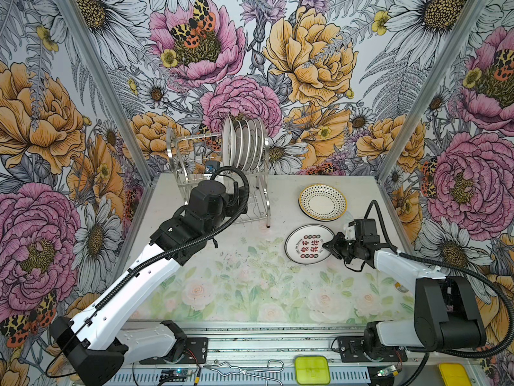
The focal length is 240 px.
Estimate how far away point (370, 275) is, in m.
0.92
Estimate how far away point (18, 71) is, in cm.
58.3
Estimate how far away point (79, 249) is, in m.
0.79
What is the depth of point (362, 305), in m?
0.85
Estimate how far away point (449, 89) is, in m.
0.84
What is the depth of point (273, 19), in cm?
77.7
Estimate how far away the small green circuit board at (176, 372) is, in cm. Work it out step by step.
Edge pixels: (160, 372), (193, 372)
Real size ~ 10.3 cm
Size in the image = 193 - 160 = 33 px
Distance from the camera = focal length * real size / size in the image = 240 * 10.3 / 33 = 74.9 cm
